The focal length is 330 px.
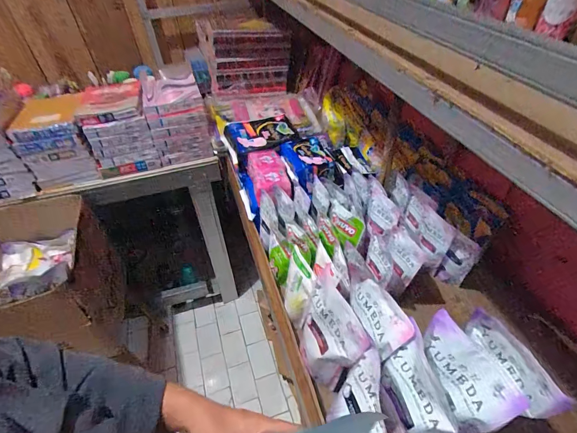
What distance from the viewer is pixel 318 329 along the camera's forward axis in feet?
1.644

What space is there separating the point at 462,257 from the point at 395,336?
28.1cm

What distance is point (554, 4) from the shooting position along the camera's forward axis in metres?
0.376

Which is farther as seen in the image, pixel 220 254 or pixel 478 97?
pixel 220 254

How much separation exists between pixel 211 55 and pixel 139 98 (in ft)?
1.444

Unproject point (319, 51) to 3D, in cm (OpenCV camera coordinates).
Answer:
(9.6, -51.7, 102.0)

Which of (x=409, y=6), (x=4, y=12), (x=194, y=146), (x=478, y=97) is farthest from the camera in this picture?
(x=4, y=12)

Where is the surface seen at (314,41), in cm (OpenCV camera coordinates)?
(7.9, -53.3, 99.3)

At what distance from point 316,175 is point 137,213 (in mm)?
689

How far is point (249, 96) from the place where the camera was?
1155 millimetres

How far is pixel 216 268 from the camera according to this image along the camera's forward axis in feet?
4.717

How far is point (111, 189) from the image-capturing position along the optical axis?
99.9cm

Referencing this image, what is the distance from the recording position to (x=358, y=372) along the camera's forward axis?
0.426 metres

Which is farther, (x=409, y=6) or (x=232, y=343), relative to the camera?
(x=232, y=343)

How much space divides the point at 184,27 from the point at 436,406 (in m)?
1.356

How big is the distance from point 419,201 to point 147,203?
0.841 m

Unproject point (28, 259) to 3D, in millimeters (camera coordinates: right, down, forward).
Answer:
(-800, 132, 1003)

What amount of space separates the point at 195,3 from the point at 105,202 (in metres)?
0.935

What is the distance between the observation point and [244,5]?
1200 millimetres

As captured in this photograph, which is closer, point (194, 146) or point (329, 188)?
point (329, 188)

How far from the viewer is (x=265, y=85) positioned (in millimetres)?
1149

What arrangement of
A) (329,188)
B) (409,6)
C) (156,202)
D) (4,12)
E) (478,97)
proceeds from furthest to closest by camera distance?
(4,12) > (156,202) > (329,188) > (409,6) > (478,97)

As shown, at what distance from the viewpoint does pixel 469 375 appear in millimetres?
420
